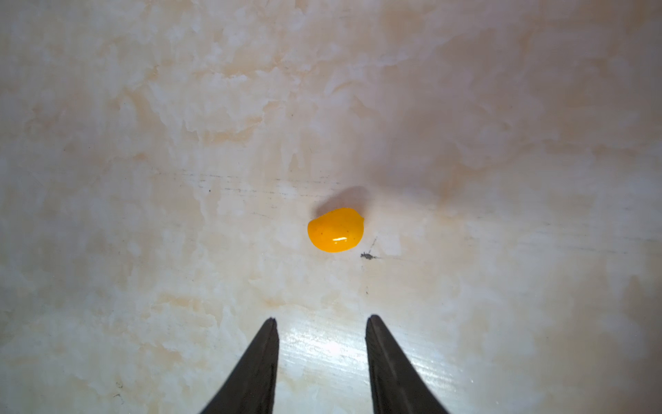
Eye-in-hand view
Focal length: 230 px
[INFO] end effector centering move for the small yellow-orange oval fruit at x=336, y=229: right 0.3 inches / up 0.3 inches
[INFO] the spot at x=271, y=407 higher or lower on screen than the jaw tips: lower
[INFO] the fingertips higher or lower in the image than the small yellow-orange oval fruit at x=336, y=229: lower
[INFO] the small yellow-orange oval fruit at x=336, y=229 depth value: 5.8 inches
